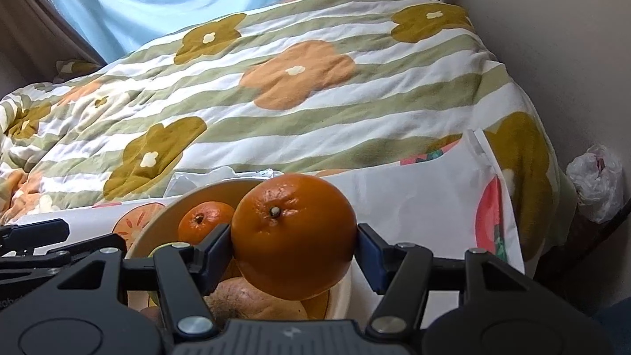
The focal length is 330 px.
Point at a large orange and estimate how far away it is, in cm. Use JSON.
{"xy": [292, 230], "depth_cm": 11.7}
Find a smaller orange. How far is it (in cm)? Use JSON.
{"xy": [204, 218], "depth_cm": 25.4}
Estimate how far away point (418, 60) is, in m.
0.687
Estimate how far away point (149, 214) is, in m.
0.347
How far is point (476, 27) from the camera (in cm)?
95.2
